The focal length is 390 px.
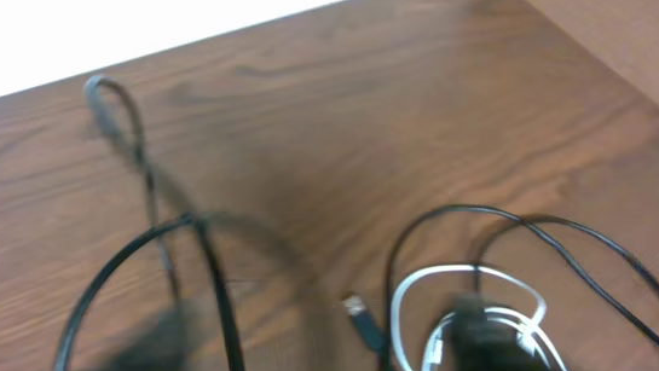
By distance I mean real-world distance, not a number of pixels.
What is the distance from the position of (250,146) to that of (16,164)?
0.738 ft

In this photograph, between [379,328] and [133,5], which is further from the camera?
[133,5]

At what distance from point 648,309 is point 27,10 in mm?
594

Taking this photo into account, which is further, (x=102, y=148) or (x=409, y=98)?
(x=409, y=98)

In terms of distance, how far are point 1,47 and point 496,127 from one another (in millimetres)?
499

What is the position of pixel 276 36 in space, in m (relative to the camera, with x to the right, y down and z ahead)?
(-0.065, -0.181, 0.479)

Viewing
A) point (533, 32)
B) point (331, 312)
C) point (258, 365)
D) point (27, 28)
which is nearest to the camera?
point (258, 365)

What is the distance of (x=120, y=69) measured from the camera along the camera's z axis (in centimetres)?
43.6

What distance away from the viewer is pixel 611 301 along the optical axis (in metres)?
0.32

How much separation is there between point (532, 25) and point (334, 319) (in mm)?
449

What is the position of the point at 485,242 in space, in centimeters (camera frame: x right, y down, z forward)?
(13.3, 4.9, 34.1)

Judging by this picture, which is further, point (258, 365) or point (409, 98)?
point (409, 98)

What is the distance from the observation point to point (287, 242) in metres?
0.33

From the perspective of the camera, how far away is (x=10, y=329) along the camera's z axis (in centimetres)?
27.9

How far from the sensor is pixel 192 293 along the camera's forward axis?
30.3 cm

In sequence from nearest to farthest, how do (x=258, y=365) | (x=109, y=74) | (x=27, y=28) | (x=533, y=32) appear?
(x=258, y=365) → (x=27, y=28) → (x=109, y=74) → (x=533, y=32)

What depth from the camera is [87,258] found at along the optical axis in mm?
313

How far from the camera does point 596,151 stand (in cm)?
40.2

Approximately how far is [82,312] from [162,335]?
27.6 centimetres

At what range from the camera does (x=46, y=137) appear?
37.8cm

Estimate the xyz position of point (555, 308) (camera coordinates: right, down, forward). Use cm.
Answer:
(17.7, 9.7, 31.2)

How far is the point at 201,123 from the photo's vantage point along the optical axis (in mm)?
398

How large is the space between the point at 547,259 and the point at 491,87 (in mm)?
204
